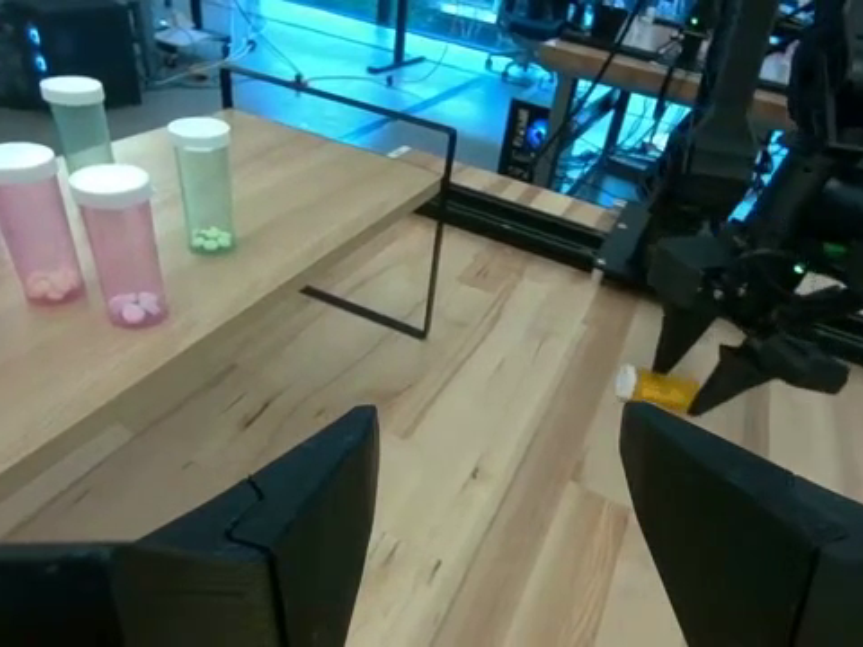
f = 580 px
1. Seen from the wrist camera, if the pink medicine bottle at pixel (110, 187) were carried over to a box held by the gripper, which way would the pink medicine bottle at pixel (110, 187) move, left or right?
right
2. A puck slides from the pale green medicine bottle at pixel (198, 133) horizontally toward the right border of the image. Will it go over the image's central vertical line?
yes
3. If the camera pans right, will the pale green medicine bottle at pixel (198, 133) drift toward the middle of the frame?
no
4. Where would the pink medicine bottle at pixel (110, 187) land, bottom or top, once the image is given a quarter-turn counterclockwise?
bottom
